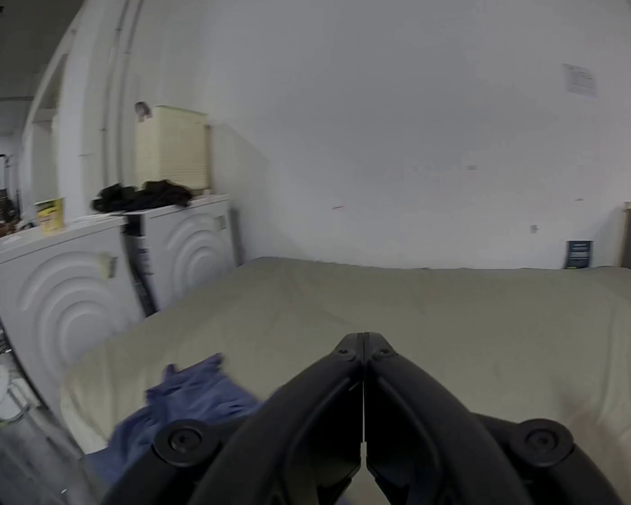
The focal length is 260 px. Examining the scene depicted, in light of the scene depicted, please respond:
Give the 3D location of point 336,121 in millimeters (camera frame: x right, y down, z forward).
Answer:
(88, -630, 1131)

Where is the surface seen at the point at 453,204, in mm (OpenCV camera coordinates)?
(622, -213, 1028)

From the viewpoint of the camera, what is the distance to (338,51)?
1013 mm

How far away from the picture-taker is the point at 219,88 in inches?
52.61

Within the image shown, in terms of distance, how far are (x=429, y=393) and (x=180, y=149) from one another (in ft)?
4.73

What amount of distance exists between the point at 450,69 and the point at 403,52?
0.24 m

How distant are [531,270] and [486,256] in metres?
0.23

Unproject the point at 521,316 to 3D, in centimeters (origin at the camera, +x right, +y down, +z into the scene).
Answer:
(61.2, 21.8, 59.6)

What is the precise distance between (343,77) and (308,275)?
0.96 m

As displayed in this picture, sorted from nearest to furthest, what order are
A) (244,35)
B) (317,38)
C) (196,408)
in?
(196,408), (317,38), (244,35)

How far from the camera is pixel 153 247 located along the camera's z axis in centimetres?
87.9

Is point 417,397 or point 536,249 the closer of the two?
point 417,397

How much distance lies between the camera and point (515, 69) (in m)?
0.70

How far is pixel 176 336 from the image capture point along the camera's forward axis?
2.245 feet

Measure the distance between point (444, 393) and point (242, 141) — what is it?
1.54 metres

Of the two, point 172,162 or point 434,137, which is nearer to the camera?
point 434,137

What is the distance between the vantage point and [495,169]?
2.966ft

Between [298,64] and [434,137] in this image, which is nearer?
[434,137]

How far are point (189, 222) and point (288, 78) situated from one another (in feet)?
2.90

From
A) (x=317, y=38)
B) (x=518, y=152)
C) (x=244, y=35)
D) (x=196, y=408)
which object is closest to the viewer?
(x=196, y=408)

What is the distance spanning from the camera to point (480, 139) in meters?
0.89

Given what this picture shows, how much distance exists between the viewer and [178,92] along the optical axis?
1477mm

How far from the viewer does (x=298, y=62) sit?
3.634 feet
